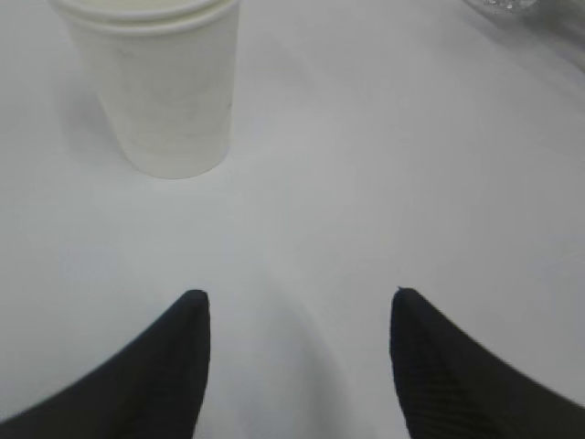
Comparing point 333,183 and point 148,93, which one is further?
point 333,183

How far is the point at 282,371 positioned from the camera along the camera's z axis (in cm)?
15.3

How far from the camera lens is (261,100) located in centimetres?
25.0

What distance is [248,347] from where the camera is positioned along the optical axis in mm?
158

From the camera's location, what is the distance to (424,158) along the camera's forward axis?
230 millimetres

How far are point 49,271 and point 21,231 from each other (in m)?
0.024

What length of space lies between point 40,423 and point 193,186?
0.483 feet

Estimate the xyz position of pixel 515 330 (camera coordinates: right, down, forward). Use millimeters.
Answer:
(84, 47, 171)

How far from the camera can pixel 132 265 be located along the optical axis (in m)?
0.175

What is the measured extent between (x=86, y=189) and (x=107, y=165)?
16 millimetres

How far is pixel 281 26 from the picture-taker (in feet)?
0.991

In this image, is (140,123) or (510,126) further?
(510,126)

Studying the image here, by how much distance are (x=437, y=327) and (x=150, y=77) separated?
0.409 ft

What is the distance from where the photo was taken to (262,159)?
220 millimetres

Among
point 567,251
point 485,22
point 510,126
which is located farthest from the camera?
point 485,22

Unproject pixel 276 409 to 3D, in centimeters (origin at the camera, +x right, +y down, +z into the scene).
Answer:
(-0.5, 6.5, 14.5)

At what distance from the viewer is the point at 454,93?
0.884ft

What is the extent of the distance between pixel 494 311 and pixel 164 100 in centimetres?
14.9

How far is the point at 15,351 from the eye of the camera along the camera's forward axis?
150mm

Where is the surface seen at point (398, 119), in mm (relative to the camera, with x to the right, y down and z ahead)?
(58, -47, 249)

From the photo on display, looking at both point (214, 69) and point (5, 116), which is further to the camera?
point (5, 116)

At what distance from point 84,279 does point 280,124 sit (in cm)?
12.1

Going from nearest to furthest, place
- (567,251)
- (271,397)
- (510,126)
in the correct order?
(271,397), (567,251), (510,126)
